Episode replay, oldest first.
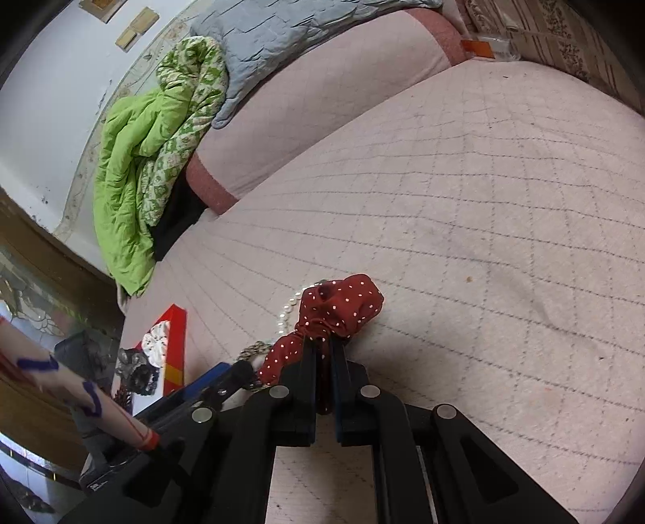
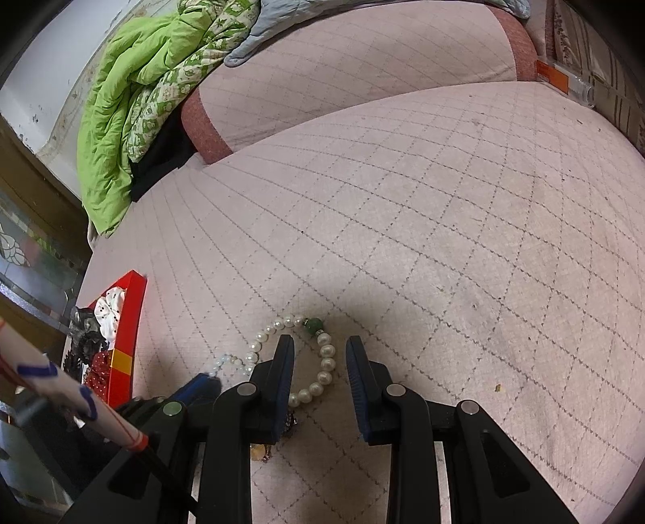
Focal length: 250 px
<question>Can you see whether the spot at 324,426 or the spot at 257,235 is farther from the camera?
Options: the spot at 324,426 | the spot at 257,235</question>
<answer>the spot at 257,235</answer>
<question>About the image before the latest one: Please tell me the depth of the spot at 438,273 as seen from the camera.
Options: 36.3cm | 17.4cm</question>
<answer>17.4cm</answer>
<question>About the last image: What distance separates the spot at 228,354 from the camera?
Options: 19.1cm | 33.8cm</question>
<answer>19.1cm</answer>
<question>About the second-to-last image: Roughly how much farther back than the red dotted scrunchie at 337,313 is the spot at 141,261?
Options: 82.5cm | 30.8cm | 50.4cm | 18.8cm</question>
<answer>50.4cm</answer>
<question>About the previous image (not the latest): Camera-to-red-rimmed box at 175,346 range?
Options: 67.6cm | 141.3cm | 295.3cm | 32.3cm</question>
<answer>32.3cm</answer>
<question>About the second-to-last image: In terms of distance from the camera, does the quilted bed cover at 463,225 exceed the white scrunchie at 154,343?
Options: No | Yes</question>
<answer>No</answer>
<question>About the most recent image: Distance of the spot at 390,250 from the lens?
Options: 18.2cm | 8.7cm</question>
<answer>18.2cm</answer>
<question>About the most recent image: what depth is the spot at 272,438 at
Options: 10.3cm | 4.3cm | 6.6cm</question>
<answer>6.6cm</answer>
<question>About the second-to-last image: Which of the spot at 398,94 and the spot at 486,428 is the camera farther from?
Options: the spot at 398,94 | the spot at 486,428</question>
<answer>the spot at 398,94</answer>
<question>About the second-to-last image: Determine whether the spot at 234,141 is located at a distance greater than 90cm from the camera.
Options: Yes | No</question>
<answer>No</answer>
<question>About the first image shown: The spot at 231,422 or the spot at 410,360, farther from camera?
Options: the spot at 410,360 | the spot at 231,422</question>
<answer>the spot at 410,360</answer>
